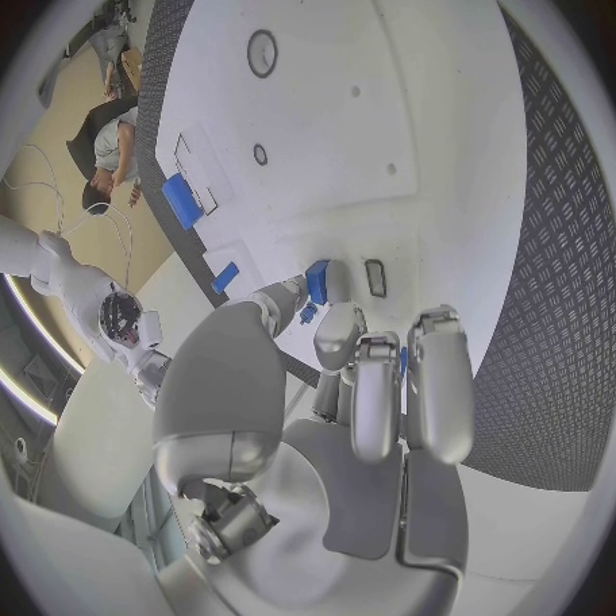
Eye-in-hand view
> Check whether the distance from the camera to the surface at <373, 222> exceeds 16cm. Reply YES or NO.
NO.
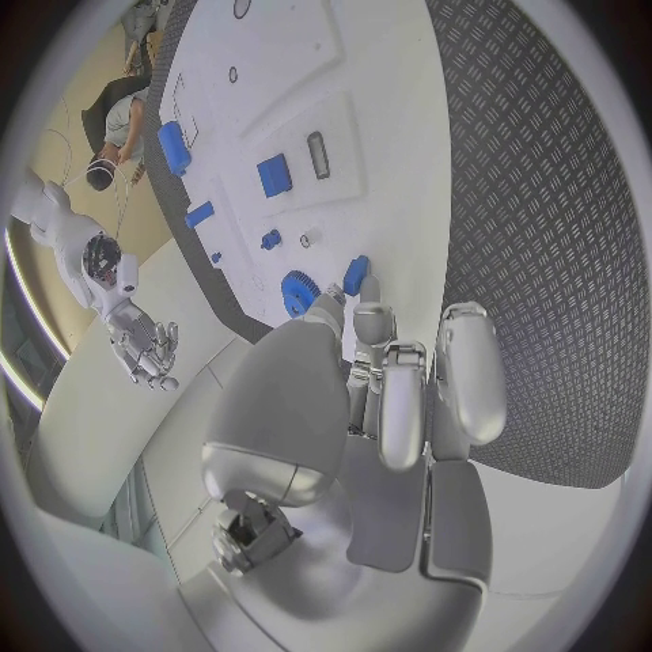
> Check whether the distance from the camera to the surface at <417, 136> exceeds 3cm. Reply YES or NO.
YES.
